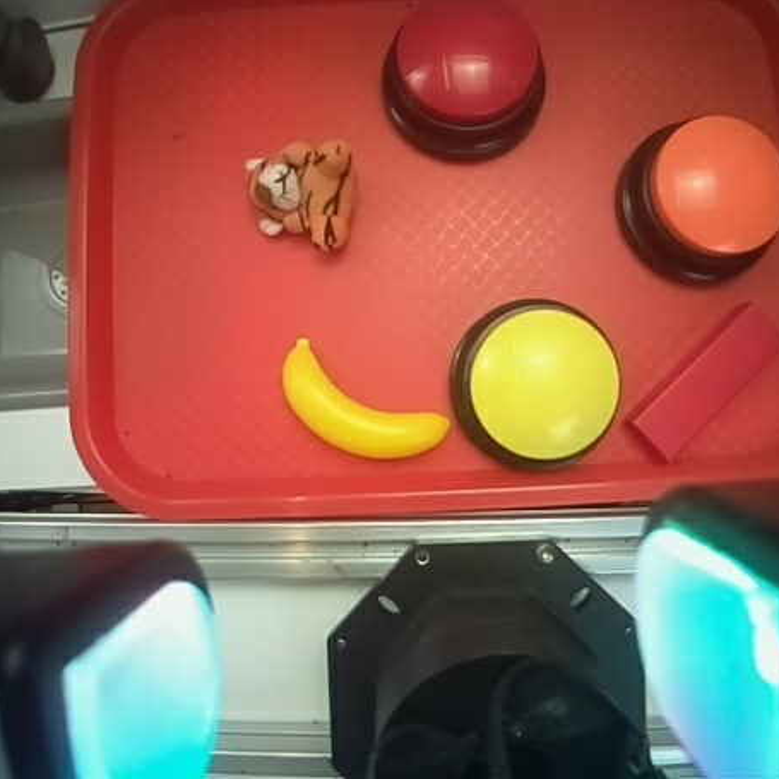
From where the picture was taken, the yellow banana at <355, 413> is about 0.278m away.
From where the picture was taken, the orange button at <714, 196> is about 0.263m away.
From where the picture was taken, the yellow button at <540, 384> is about 0.260m away.
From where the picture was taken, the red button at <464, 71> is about 0.266m away.
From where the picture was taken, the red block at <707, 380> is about 0.282m away.
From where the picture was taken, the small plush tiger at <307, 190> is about 0.269m away.
